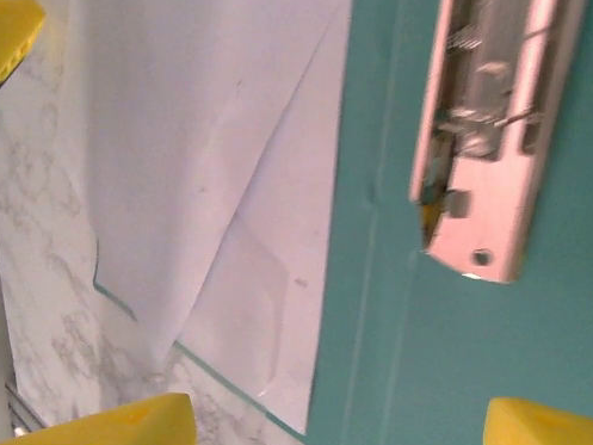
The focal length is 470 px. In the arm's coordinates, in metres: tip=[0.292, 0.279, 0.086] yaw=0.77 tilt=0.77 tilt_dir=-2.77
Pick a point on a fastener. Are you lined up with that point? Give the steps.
Fastener: at (500, 113)
Going straight down, the gripper lands at: (490, 330)
Offset right in the image: about 0.001 m
Offset up in the image: about 0.064 m
Image right, in the arm's axes = (cos(yaw), sin(yaw)) = (cos(0.77), sin(0.77)) = (0.718, 0.696)
Image up, in the arm's axes = (-sin(yaw), cos(yaw)) = (-0.696, 0.718)
Move = offset right * image right + offset up * image up = 0.001 * (0.718, 0.696) + 0.064 * (-0.696, 0.718) = (-0.044, 0.047) m
Goal = tip + move = (0.292, 0.279) + (-0.044, 0.047) = (0.248, 0.326) m
Length of the move = sqrt((-0.044)^2 + 0.047^2) = 0.064 m
Lined up (within 0.02 m)? 0.064 >= 0.02, so no
